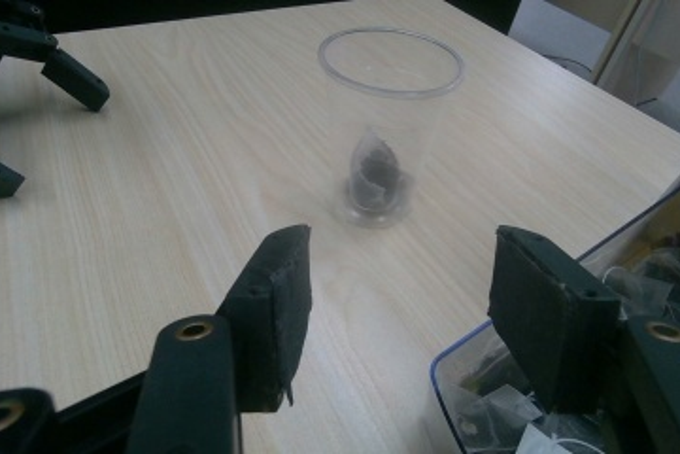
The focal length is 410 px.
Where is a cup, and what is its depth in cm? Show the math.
Pixel: (393, 70)
Opposite edges: (391, 29), (391, 224)
Span in the image = 224 - 29 = 195 px
Physical span ~ 10.7 cm
Depth = focal length * physical span / span in the image = 410 * 10.7 / 195 = 22.5 cm
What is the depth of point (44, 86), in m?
0.319
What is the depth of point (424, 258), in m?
0.235
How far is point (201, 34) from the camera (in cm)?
40.4
